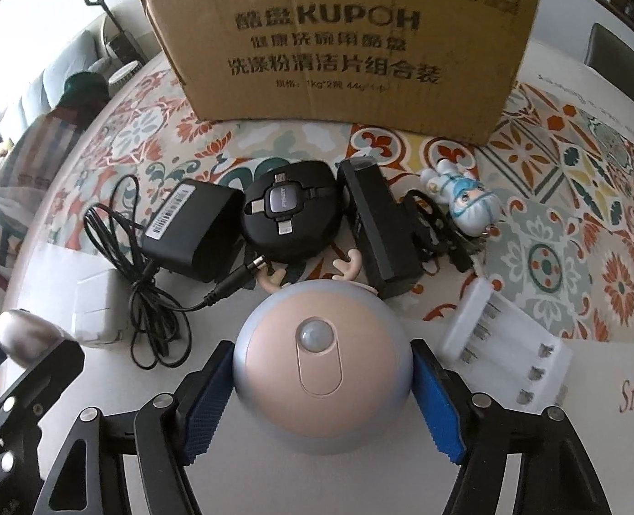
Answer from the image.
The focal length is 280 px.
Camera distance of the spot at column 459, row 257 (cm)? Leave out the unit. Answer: 13.3
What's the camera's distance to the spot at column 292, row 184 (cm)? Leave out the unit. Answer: 13.8
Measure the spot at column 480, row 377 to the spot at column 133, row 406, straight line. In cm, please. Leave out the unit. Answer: 19.4
